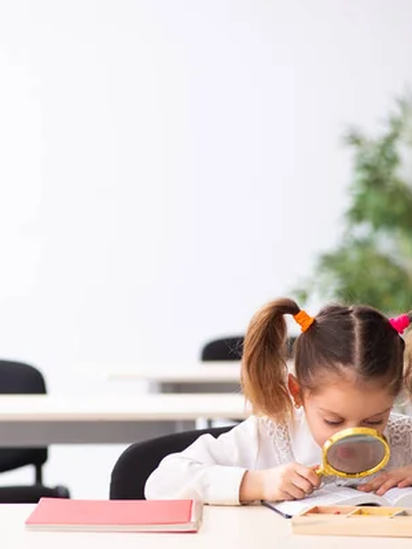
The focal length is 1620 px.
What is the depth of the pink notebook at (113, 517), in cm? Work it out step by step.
Endpoints: (30, 514), (201, 517)
Physical span ≈ 22.0 cm
Apparent span = sqrt((201 - 30)^2 + (517 - 514)^2) = 171 px
Distance = focal length * physical span / apparent span = 1620 * 22.0 / 171 = 208.4 cm
